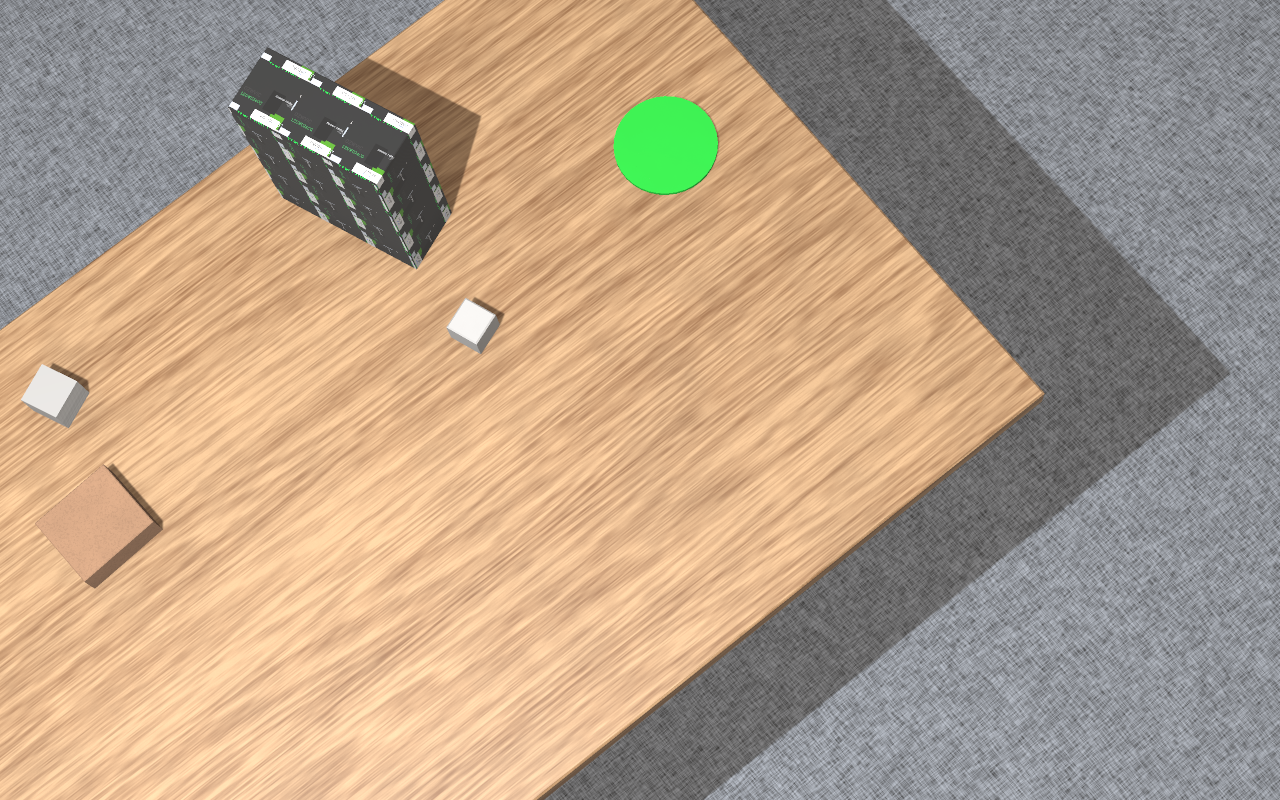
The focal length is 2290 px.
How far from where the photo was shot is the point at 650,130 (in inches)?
83.26

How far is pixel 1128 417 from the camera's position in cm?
296.5

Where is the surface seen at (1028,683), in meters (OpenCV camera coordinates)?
(0.489, 0.357, 2.880)

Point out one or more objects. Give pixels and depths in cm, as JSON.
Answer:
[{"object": "cube", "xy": [473, 326], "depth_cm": 204.4}, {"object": "coaster", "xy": [665, 145], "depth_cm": 211.0}]

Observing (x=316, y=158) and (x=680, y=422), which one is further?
(x=680, y=422)

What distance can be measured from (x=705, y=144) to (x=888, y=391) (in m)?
0.29

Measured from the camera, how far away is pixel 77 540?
2014 millimetres

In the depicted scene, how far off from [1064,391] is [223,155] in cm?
118.6

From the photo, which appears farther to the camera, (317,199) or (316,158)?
(317,199)

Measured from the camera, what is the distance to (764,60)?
313.6cm

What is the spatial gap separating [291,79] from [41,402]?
0.38m

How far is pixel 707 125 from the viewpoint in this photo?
2.11m

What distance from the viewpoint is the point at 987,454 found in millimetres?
2964

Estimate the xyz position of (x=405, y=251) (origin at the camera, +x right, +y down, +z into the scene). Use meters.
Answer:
(-0.211, -0.133, 2.054)

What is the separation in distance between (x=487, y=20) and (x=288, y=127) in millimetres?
319

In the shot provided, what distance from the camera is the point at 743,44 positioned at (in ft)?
10.32

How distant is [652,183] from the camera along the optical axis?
2.10m
